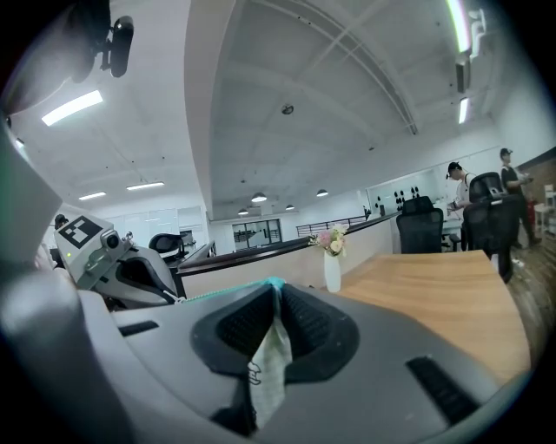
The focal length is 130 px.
is the surface at (311, 254) nearer to camera compared to the surface at (257, 129)
(Y/N)
Y
I need to know: is the surface at (195, 109) nearer the camera than the surface at (238, 115) is? (Y/N)
Y
The surface at (195, 109) to the surface at (332, 287), how far in m? Just the number.
1.56
So how far away from us is the surface at (332, 287) in this picture in m? Just the number.
0.54
dist the surface at (311, 254) to the surface at (199, 218) in m? Just the number.
4.99
Can you measure the surface at (275, 119) to the surface at (238, 115) in m? Just the number.
0.85
hey which is further back, the surface at (275, 119) or the surface at (199, 218)
surface at (199, 218)
